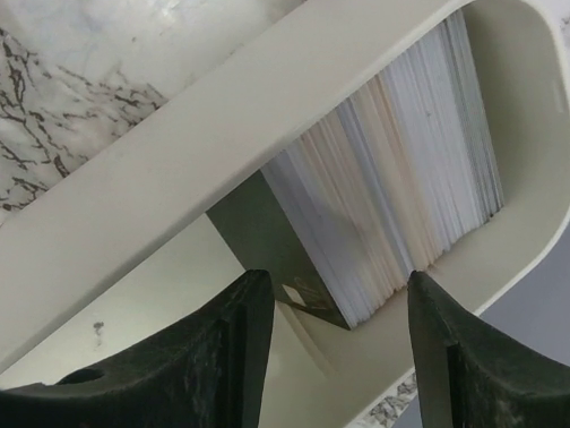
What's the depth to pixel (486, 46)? Close to 14.9 centimetres.
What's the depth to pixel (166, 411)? Close to 7.0 centimetres.
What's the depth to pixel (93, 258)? Close to 11.9 centimetres.
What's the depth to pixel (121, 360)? Close to 8.6 centimetres.
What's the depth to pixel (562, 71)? Close to 13.3 centimetres.
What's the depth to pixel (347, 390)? Close to 16.9 centimetres.
